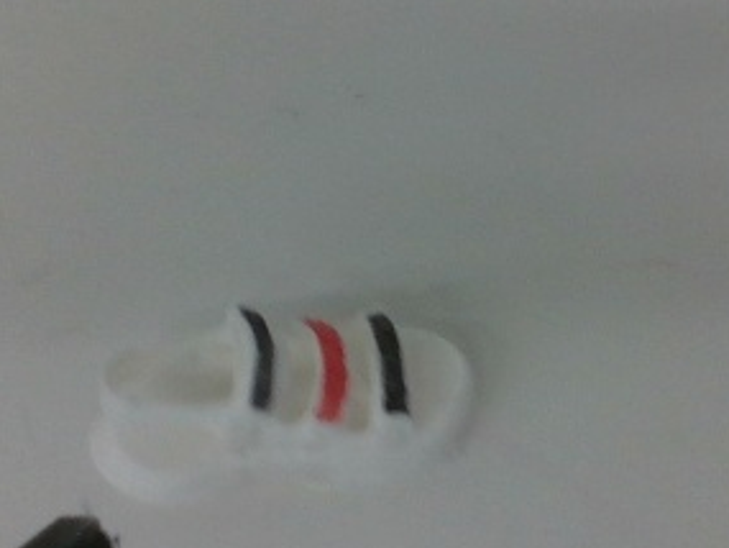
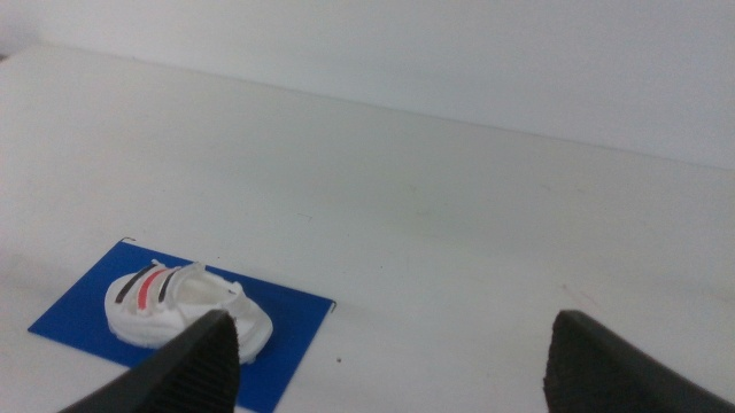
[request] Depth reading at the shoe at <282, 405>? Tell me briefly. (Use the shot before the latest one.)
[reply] Roughly 401 mm from the viewpoint.
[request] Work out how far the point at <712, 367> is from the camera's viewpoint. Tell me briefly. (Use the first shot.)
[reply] Estimated at 429 mm.
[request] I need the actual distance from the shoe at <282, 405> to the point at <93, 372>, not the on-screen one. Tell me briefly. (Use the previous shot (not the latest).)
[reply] I get 97 mm.
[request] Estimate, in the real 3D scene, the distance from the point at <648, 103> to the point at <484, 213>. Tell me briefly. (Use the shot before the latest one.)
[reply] Estimated: 95 mm.
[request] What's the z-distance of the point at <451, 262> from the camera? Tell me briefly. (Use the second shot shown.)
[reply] It's about 436 mm away.
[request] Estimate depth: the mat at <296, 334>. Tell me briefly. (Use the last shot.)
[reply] Its depth is about 382 mm.
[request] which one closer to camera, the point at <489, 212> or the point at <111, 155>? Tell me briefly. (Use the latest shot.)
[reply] The point at <489, 212>, it seems.
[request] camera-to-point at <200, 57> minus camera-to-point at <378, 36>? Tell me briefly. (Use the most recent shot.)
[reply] Just about 108 mm.
